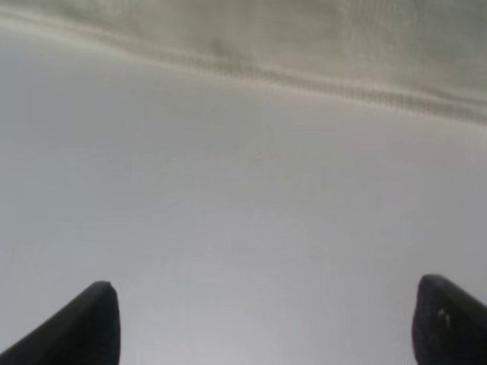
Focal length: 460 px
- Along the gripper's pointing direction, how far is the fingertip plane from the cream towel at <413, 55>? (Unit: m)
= 0.06
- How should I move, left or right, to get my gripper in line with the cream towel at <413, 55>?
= right
